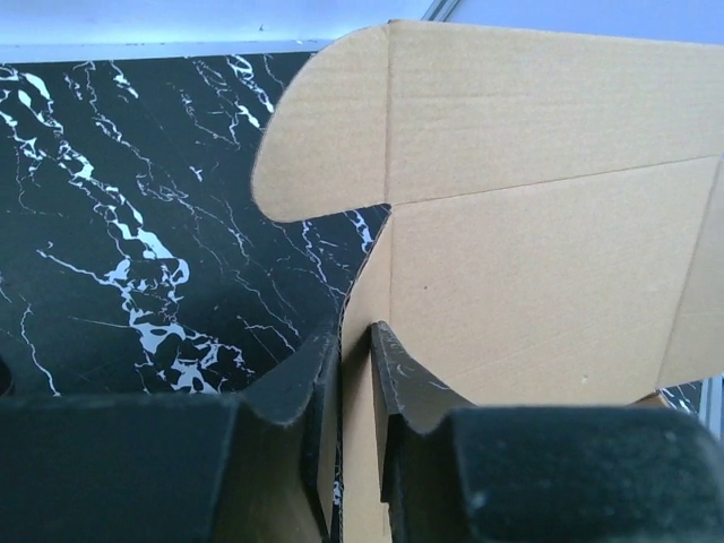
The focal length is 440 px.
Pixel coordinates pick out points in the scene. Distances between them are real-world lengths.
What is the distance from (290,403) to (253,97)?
0.440 m

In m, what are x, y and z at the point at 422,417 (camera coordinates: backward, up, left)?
(-0.071, -0.023, -0.010)

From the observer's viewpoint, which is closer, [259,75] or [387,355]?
[387,355]

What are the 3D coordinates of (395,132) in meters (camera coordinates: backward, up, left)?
(-0.141, 0.046, -0.010)

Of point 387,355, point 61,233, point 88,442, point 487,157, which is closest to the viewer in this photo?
point 88,442

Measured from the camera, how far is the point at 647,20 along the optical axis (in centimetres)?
59.4

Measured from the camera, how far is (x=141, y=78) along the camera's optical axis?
15.26 inches

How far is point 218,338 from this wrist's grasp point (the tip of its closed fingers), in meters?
0.187

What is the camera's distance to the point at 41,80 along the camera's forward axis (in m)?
0.334

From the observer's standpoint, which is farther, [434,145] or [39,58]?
[39,58]

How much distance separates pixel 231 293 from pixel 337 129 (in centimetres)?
22.5

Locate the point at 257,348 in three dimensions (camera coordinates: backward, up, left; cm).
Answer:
(-31.7, -5.3, 7.6)

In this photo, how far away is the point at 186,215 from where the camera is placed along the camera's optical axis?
0.342 meters

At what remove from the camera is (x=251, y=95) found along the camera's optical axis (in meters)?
0.455

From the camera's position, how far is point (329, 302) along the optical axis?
373mm

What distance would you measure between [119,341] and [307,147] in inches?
8.31

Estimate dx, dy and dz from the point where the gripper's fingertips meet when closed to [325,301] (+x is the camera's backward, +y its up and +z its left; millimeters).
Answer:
(-221, -2, 30)

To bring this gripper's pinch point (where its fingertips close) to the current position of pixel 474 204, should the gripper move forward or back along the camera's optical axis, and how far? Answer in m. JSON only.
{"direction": "forward", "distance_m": 0.019}

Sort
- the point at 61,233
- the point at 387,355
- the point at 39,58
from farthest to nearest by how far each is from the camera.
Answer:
the point at 39,58, the point at 61,233, the point at 387,355

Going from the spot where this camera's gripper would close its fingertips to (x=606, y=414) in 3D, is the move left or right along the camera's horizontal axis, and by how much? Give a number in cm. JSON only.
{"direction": "right", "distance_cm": 2.1}

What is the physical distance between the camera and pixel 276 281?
0.355 metres

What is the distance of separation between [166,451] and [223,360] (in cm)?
28.4

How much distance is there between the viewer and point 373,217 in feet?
1.506

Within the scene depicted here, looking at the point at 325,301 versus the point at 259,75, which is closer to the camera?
the point at 325,301

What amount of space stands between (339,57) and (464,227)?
0.078 m

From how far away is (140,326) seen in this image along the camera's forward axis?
0.283m

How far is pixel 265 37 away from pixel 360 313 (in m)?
0.491
